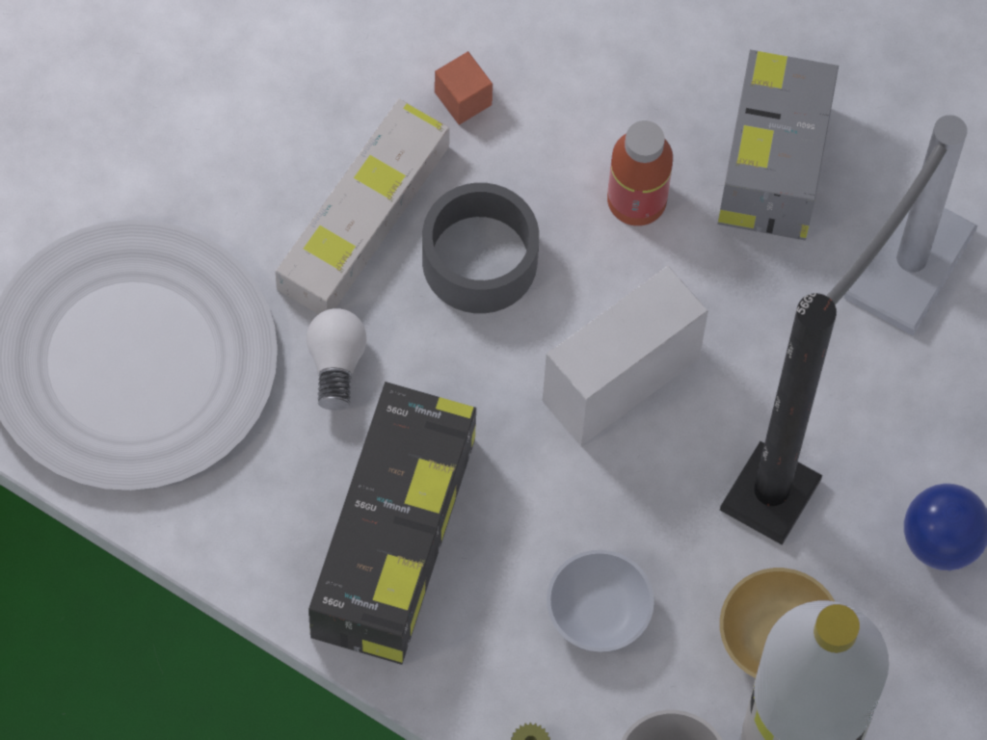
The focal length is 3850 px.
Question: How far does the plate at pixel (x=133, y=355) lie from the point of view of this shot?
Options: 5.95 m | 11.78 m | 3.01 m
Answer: 3.01 m

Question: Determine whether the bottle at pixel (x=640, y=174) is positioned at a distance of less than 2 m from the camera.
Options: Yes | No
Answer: No

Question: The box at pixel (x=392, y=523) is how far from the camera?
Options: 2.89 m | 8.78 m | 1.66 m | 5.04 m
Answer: 2.89 m

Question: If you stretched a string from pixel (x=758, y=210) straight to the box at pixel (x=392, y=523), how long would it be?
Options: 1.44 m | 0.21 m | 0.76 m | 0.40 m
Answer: 0.40 m

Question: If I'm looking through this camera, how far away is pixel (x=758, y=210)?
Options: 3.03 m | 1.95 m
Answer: 3.03 m

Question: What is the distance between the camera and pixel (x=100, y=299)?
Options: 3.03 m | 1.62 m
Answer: 3.03 m

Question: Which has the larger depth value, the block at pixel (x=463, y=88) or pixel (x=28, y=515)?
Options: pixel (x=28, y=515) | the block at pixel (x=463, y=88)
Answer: pixel (x=28, y=515)

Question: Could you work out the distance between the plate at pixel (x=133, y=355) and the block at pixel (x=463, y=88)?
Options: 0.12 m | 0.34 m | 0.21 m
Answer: 0.34 m

